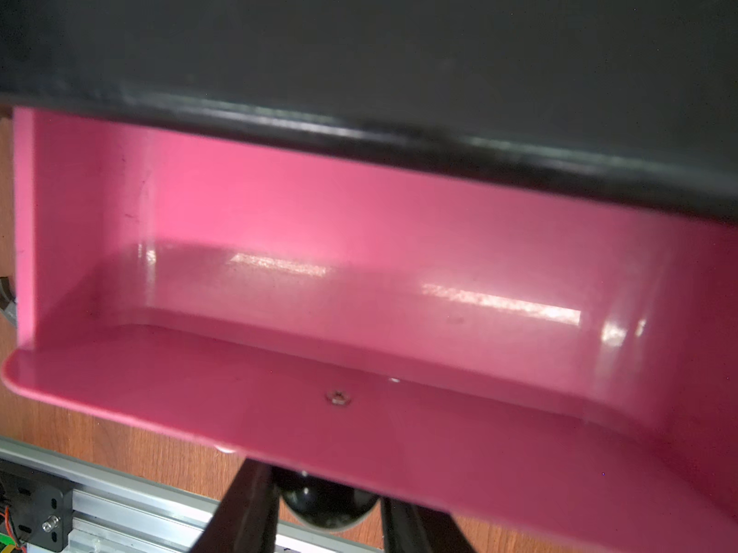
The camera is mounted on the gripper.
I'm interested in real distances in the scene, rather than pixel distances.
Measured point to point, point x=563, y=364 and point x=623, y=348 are 2 cm apart.
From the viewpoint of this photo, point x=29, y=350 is 8 cm away.
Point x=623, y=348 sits 11 cm from the camera.
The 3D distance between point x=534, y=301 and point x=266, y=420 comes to 9 cm.
